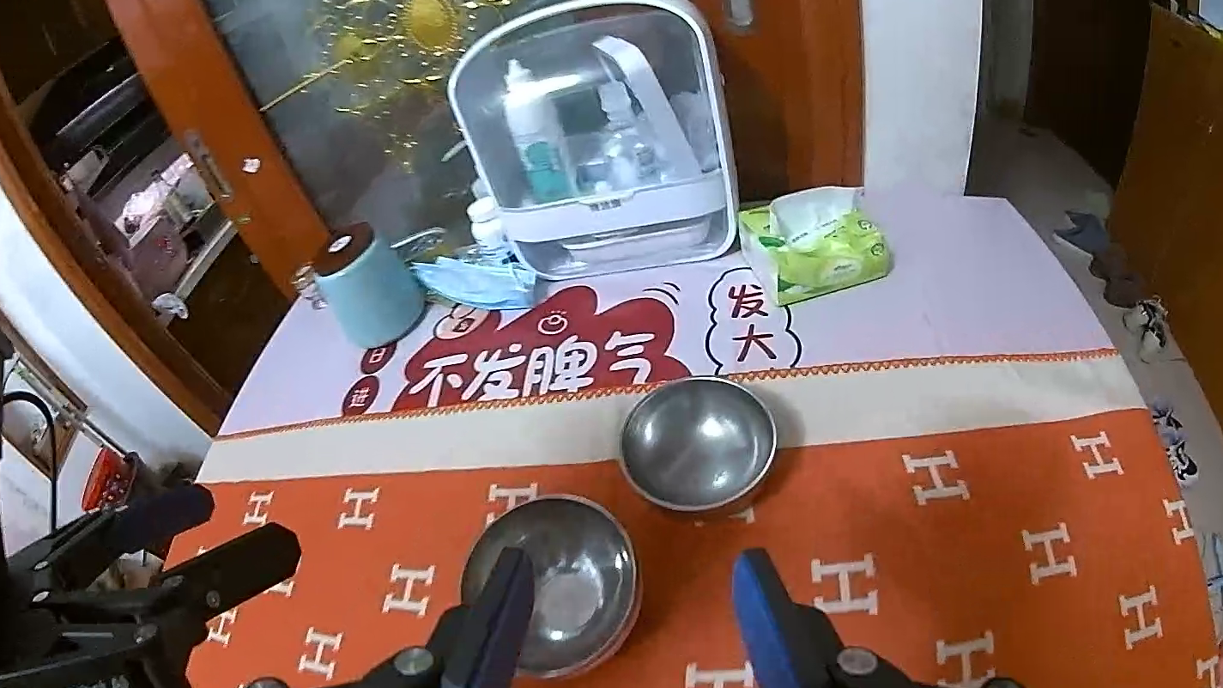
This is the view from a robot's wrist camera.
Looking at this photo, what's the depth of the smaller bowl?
Roughly 38.9 centimetres.
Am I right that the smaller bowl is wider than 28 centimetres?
no
